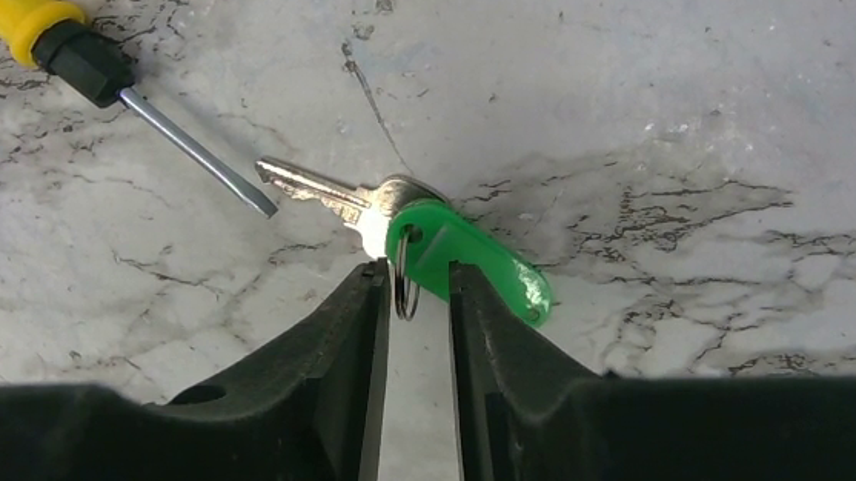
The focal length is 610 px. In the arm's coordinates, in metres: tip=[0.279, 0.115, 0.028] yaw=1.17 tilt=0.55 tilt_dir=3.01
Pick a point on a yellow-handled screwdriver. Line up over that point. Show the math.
Yellow-handled screwdriver: at (45, 29)
Spot straight below the gripper: (423, 265)
Error right in the image ≈ -0.087 m
Error up in the image ≈ 0.061 m
Image right, in the arm's axes = (cos(yaw), sin(yaw)) = (cos(1.17), sin(1.17)) = (0.390, 0.921)
Image up, in the arm's axes = (-sin(yaw), cos(yaw)) = (-0.921, 0.390)
Move = error right × image right + error up × image up = -0.087 × (0.390, 0.921) + 0.061 × (-0.921, 0.390) = (-0.090, -0.056) m
New position = tip + move = (0.279, 0.115) + (-0.090, -0.056) = (0.189, 0.059) m
Distance to move = √((-0.090)² + (-0.056)²) = 0.106 m
Lined up before moving (within 0.02 m)? 0.106 ≥ 0.02, so no
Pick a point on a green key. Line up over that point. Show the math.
Green key: at (441, 237)
Spot straight below the gripper: (423, 265)
Error right in the image ≈ 0.005 m
Error up in the image ≈ 0.009 m
Image right, in the arm's axes = (cos(yaw), sin(yaw)) = (cos(1.17), sin(1.17)) = (0.390, 0.921)
Image up, in the arm's axes = (-sin(yaw), cos(yaw)) = (-0.921, 0.390)
Move = error right × image right + error up × image up = 0.005 × (0.390, 0.921) + 0.009 × (-0.921, 0.390) = (-0.006, 0.008) m
New position = tip + move = (0.279, 0.115) + (-0.006, 0.008) = (0.273, 0.123) m
Distance to move = √((-0.006)² + 0.008²) = 0.010 m
Lined up before moving (within 0.02 m)? 0.010 < 0.02, so yes
